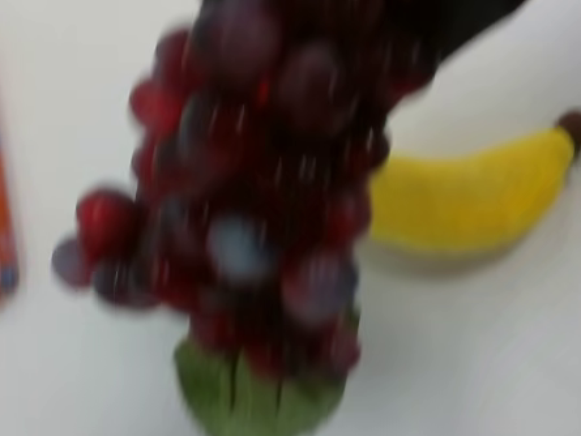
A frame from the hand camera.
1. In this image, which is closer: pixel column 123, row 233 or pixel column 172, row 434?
pixel column 123, row 233
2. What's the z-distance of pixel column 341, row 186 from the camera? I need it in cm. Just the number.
18.6
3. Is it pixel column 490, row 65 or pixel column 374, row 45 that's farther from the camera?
pixel column 490, row 65
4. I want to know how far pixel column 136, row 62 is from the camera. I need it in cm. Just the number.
44.9
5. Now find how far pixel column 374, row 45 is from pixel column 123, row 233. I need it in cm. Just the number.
9.3
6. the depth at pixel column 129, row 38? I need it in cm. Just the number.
45.1
